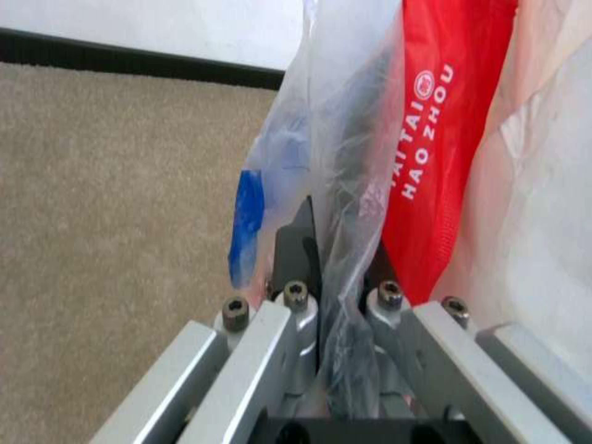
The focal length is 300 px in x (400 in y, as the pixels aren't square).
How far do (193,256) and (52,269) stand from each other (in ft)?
0.704

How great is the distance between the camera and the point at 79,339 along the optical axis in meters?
0.444

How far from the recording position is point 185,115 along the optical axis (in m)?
0.684

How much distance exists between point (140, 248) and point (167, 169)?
146 mm

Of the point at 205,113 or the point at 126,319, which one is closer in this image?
the point at 126,319

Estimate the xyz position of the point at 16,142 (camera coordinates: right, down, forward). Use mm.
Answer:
(-490, -103, 523)

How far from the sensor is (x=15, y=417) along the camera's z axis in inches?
15.16

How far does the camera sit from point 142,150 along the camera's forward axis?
61.6 centimetres

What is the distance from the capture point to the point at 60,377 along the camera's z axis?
418mm

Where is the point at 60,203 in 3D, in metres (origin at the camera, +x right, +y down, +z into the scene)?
(-0.404, -0.023, 0.512)

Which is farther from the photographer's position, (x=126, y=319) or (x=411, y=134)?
(x=126, y=319)

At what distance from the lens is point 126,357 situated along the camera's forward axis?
0.458 m

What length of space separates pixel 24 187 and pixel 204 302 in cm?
33.2

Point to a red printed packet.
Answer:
(437, 142)

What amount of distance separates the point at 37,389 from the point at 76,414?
0.184 ft

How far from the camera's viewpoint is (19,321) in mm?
425

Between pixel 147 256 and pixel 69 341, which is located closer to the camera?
pixel 69 341

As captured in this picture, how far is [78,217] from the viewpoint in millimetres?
514
